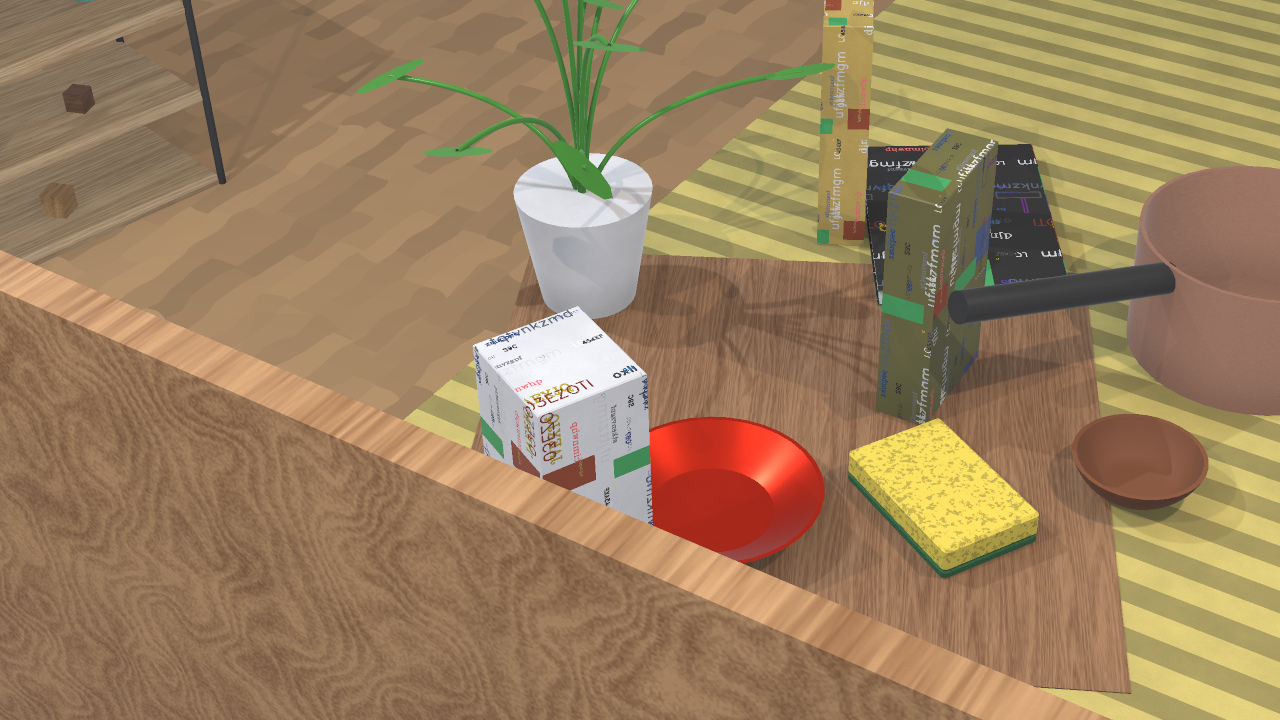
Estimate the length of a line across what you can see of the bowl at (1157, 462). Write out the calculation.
Physical size ≈ 8.3 cm
Endpoints: (1075, 462), (1208, 462)
Apparent size = 1208 - 1075 = 133 px
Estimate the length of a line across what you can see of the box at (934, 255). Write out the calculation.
Physical size ≈ 19.9 cm
Endpoints: (918, 424), (947, 128)
Apparent size = sqrt((947 - 918)^2 + (424 - 128)^2) = 297 px
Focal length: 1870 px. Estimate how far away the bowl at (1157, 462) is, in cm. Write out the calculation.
Distance = focal length * physical size / apparent size = 1870 * 8.3 / 133 = 116.7 cm
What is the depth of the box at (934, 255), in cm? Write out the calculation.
Distance = focal length * physical size / apparent size = 1870 * 19.9 / 297 = 125.3 cm
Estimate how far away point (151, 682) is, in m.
0.861
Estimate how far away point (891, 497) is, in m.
1.176
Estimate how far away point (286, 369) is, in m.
2.416
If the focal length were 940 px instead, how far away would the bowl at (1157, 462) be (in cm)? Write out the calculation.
Distance = focal length * physical size / apparent size = 940 * 8.3 / 133 = 58.7 cm
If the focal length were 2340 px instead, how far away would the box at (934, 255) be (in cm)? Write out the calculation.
Distance = focal length * physical size / apparent size = 2340 * 19.9 / 297 = 156.8 cm
